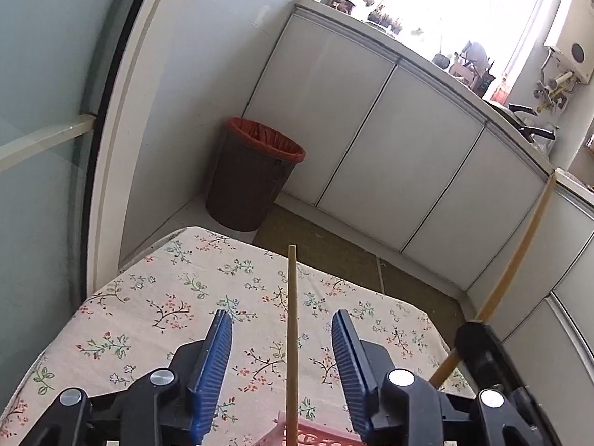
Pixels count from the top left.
How far away from the viewer does the dark bin sit?
A. 51.2 centimetres B. 84.8 centimetres
Answer: B. 84.8 centimetres
will need to grip the dark bin, how wide is it
A. 41.8 centimetres B. 21.4 centimetres
Answer: B. 21.4 centimetres
